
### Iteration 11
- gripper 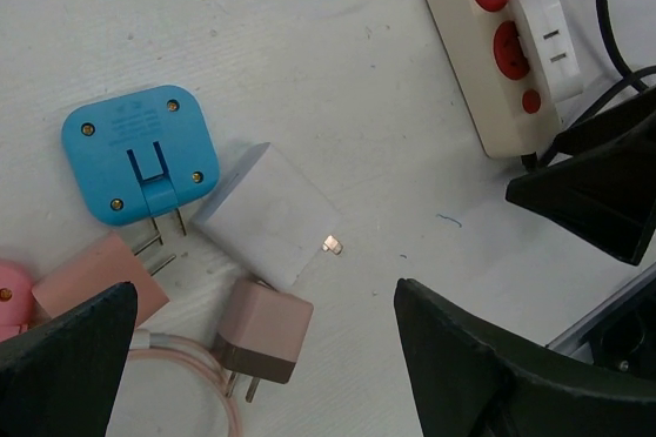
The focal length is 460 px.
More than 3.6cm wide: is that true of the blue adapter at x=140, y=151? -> yes

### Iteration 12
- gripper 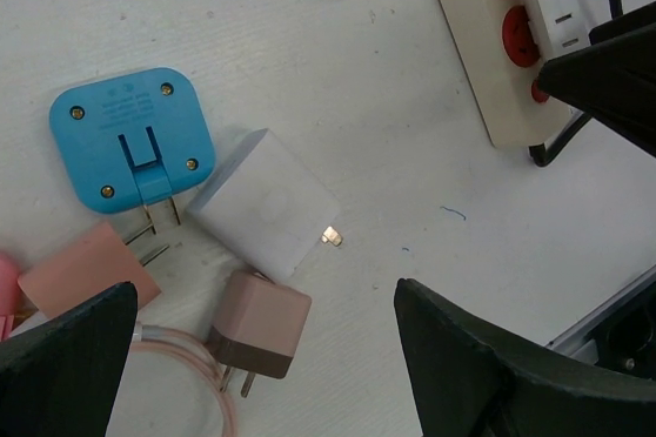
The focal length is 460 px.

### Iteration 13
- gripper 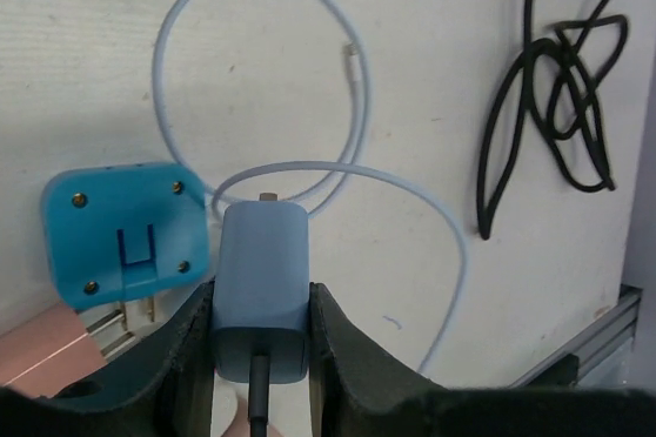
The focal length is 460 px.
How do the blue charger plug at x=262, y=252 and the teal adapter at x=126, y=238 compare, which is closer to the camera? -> the blue charger plug
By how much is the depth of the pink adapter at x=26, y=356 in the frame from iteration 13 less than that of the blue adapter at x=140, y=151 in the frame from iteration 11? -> 4.7cm
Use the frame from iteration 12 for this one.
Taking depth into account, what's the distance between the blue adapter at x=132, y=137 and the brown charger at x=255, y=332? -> approx. 10.7cm
